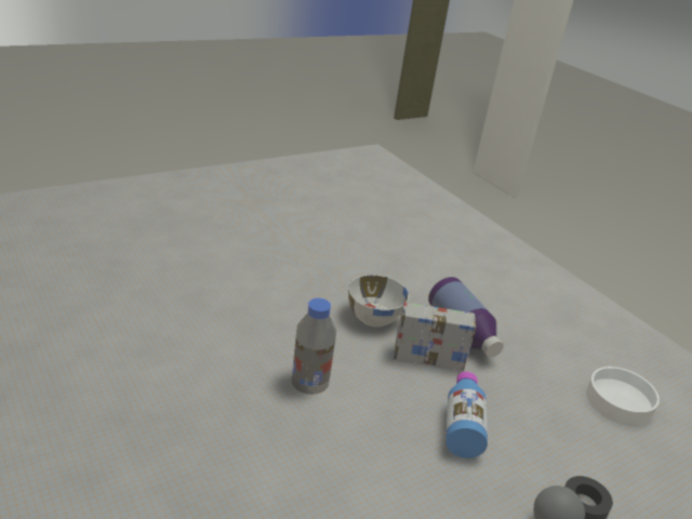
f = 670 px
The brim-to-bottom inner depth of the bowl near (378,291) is 2 inches.
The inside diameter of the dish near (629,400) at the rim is 4 inches.
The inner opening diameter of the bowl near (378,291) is 4 inches.
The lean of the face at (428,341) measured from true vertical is 0°.
